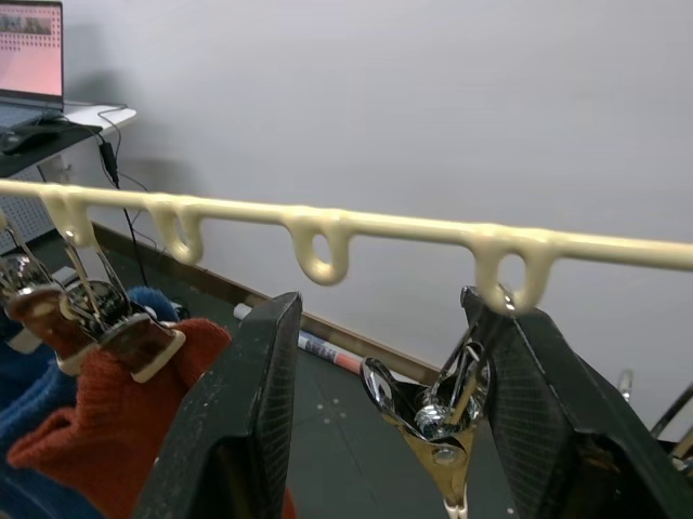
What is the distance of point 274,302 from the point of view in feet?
0.281

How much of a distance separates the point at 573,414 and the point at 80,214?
0.101 meters

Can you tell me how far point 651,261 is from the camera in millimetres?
67

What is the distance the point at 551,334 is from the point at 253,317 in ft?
0.180

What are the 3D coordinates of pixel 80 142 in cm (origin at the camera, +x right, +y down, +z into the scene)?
(-52.0, -23.7, 83.6)

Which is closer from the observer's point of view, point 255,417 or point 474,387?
point 255,417

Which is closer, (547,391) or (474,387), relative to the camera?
(547,391)

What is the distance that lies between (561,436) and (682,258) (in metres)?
0.033

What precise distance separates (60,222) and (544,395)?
0.335 feet

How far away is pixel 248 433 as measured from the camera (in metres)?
0.060

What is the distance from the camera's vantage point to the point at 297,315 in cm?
8.7

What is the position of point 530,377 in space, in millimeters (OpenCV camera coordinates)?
(31, 19, 70)

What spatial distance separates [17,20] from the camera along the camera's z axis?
0.898 m

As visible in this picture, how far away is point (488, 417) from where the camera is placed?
0.282 feet

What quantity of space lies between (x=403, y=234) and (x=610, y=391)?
4.2 centimetres

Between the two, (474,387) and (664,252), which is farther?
(474,387)

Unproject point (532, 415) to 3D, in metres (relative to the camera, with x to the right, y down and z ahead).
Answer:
(0.031, 0.025, 0.069)

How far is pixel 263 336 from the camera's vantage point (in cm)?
7.8

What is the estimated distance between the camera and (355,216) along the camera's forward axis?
79mm

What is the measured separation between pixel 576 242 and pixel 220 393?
63mm

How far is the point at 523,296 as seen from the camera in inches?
3.06
